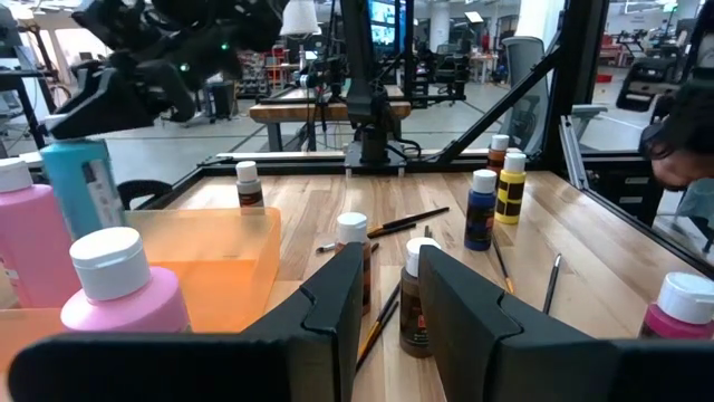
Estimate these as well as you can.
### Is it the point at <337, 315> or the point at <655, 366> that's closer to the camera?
The point at <655, 366>.

